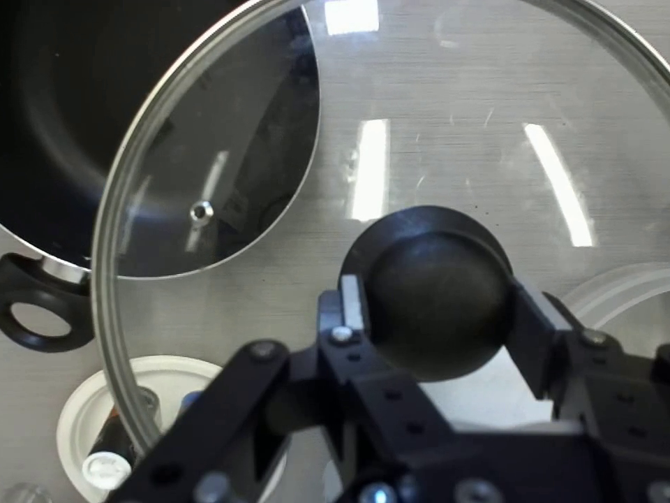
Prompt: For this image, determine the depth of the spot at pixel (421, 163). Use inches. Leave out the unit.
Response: 17.3

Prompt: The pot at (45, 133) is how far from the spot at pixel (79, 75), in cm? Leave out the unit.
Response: 5.3

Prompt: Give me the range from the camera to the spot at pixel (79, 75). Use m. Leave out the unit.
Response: 0.402

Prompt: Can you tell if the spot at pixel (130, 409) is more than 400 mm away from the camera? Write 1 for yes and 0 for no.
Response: 0

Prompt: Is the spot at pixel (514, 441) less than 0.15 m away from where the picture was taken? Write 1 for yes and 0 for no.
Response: 1

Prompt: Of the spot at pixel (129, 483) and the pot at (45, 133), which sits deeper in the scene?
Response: pot at (45, 133)

